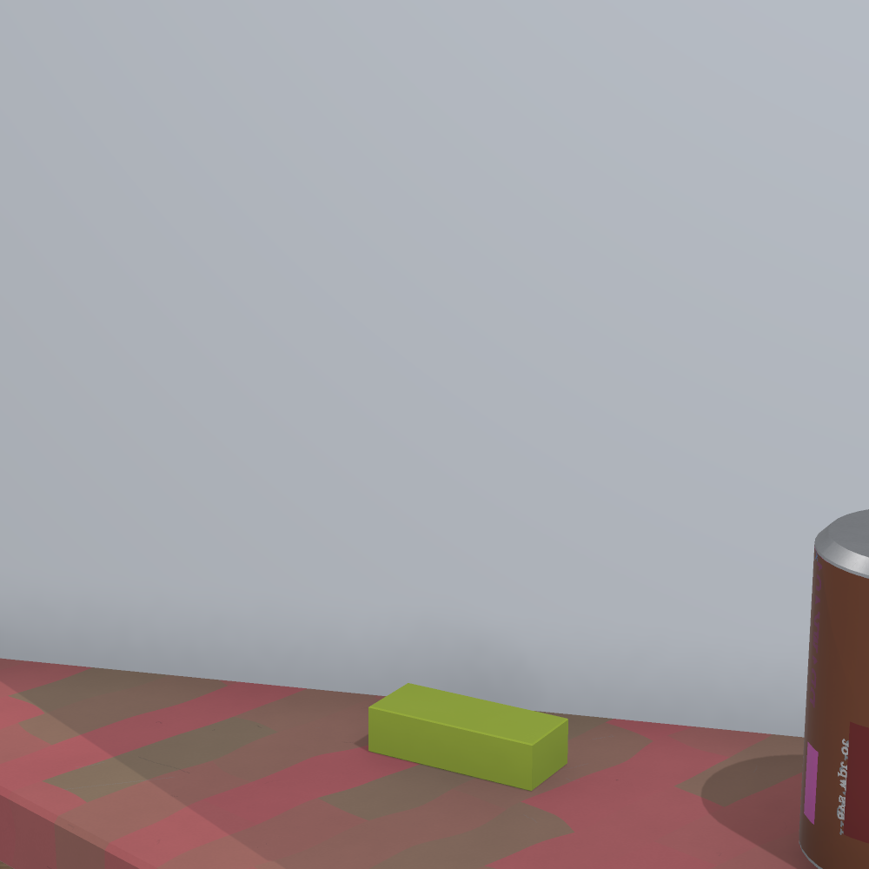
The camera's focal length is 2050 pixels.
The Euclidean distance from pixel (x=561, y=336) to the block at pixel (x=468, y=736) measures 5.8 inches.
The range from the camera to the block at pixel (x=468, y=736) is 28.5 inches.
From pixel (x=797, y=483) to pixel (x=852, y=223) it is 3.8 inches.
Pixel (x=701, y=171) appears at a camera distance of 28.4 inches.
